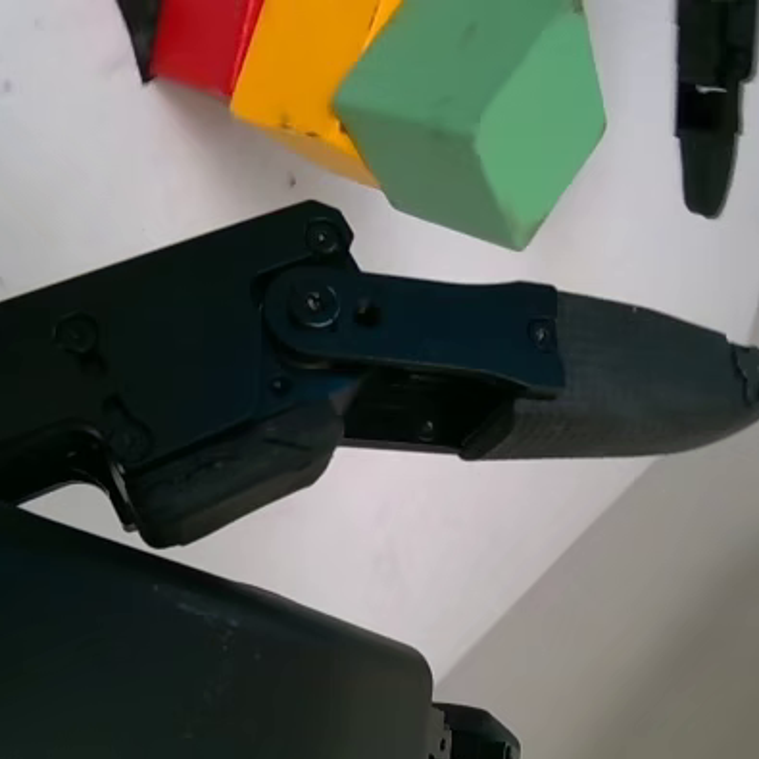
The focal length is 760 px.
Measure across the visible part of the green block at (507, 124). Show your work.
True span: about 7.2 cm
Endpoints: (344, 124), (604, 124)
Span in pixels = 604 - 344 = 260 px
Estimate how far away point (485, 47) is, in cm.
18.1
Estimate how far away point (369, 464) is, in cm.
47.1
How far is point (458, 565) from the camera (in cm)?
63.8
